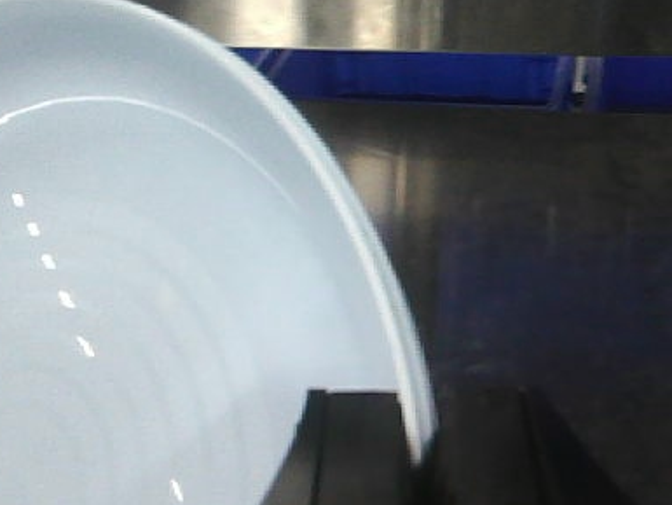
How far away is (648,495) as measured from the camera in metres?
0.35

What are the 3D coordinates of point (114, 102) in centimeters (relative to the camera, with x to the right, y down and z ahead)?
(-4.0, -2.8, 16.4)

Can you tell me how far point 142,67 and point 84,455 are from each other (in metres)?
0.07

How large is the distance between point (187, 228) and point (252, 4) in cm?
45.7

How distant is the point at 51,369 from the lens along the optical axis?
174mm

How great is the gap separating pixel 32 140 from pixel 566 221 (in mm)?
373

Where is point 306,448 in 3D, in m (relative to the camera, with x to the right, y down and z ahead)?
(-0.003, 0.023, 0.103)

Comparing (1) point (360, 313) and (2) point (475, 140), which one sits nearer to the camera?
(1) point (360, 313)

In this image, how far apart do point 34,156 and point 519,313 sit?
31.1cm

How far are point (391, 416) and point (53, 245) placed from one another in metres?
0.09

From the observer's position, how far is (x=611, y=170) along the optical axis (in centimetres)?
52.3

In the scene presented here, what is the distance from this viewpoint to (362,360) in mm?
138

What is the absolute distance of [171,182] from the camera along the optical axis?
163 millimetres

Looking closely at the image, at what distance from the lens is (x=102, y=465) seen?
0.547 ft

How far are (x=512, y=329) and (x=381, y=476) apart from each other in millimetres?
348

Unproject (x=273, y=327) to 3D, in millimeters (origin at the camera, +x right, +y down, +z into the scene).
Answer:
(-11, 13, 153)

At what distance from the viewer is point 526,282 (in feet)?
1.50

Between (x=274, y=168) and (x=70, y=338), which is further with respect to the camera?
(x=70, y=338)

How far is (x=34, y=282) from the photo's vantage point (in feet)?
0.58

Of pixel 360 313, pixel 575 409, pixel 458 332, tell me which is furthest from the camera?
pixel 458 332

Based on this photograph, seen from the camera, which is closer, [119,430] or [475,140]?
[119,430]

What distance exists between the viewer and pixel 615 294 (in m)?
0.44

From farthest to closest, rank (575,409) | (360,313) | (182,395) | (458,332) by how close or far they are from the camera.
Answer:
(458,332)
(575,409)
(182,395)
(360,313)
